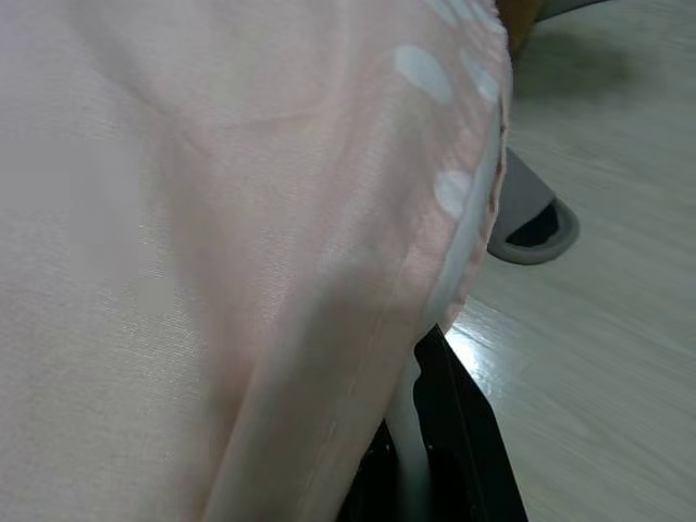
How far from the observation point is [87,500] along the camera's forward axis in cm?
6.7

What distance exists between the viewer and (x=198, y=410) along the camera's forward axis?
0.235 feet

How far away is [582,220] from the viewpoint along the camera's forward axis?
0.565 meters

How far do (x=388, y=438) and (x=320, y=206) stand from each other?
42 millimetres

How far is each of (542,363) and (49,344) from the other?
1.693 feet

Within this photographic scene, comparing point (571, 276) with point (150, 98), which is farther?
point (571, 276)

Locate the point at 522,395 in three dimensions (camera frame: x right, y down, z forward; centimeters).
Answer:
(19.5, 15.6, 49.2)

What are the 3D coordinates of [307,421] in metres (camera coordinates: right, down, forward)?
(-0.006, 0.024, 0.063)

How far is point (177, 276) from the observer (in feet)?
0.266

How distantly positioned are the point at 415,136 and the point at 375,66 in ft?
0.072

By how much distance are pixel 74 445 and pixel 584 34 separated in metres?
1.012

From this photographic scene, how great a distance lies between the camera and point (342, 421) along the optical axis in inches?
2.49

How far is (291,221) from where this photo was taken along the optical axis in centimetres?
8.4

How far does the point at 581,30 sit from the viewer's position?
834 mm

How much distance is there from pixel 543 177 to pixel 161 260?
0.610 m

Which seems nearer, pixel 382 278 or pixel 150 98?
pixel 382 278

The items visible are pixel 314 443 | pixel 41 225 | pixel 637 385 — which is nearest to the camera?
pixel 314 443

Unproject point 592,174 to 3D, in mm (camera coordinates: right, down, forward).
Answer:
(334, -111, 601)

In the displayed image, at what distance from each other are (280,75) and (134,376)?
74 millimetres

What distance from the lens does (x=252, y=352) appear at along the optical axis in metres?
0.075

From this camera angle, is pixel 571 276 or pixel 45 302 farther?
pixel 571 276

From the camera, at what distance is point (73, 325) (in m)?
0.078

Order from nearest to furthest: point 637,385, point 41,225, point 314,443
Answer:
1. point 314,443
2. point 41,225
3. point 637,385
